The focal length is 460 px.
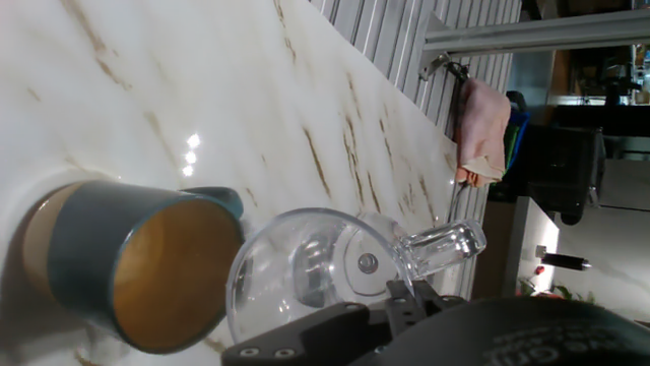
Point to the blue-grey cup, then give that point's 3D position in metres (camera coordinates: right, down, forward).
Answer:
(132, 269), at (-0.137, 0.058, 0.317)

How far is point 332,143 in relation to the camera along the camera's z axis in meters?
0.514

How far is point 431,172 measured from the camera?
747 mm

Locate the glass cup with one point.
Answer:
[311, 269]

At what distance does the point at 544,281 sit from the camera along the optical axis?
7.381 feet

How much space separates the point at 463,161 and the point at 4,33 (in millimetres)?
701

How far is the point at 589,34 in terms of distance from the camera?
544 millimetres

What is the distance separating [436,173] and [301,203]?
1.158 feet

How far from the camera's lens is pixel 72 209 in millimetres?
247

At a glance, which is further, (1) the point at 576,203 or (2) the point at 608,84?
(2) the point at 608,84

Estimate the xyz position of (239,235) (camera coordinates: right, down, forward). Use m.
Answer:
(-0.054, 0.029, 0.267)

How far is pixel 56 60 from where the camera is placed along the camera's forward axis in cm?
27.5

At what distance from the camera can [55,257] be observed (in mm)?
235

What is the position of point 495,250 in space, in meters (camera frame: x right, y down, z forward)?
(0.729, 0.292, 2.054)

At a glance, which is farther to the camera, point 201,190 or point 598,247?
point 598,247

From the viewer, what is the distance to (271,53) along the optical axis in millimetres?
422

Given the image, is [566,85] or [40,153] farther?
[566,85]

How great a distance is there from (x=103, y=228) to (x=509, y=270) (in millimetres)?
2000

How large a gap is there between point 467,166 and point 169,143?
605 mm
